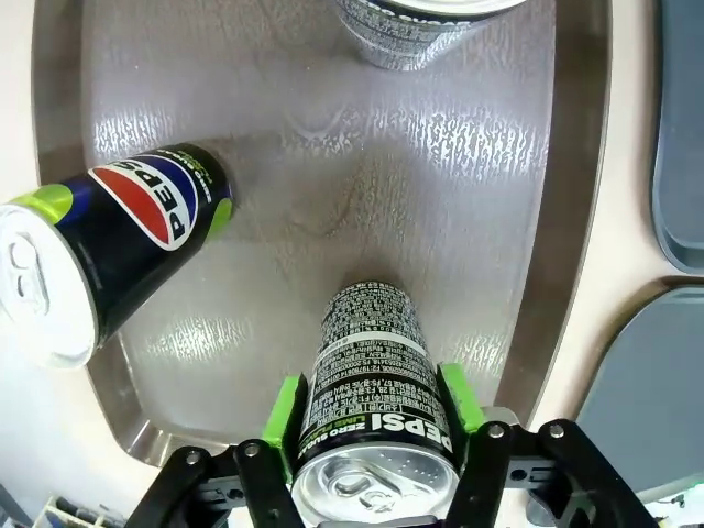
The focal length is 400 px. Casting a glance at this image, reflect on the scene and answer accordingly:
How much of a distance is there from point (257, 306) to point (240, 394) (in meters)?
0.070

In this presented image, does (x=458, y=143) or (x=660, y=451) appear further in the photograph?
(x=660, y=451)

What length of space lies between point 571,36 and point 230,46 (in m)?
0.163

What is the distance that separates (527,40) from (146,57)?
18.7cm

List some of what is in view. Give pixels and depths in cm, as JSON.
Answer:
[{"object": "logo can", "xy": [133, 237], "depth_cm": 10.6}, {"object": "black Pepsi can", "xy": [369, 364], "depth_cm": 12.9}, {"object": "brown tray", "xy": [440, 197], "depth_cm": 18.9}]

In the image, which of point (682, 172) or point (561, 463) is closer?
point (561, 463)

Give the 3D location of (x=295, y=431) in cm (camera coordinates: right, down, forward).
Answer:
(-1.8, 5.1, 11.7)

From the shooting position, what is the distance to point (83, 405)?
0.271 m

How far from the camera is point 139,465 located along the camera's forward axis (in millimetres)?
299

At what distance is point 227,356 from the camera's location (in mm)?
234

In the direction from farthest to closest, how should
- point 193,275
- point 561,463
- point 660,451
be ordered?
point 660,451
point 193,275
point 561,463

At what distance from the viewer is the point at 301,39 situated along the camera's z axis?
0.526ft

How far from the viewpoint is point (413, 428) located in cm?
10.1

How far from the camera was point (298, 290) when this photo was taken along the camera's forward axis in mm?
212

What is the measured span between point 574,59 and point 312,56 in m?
0.125

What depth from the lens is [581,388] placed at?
23.8cm

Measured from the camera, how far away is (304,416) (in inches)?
4.87

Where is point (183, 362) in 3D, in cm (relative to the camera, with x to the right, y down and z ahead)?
(-10.9, 6.0, 23.9)
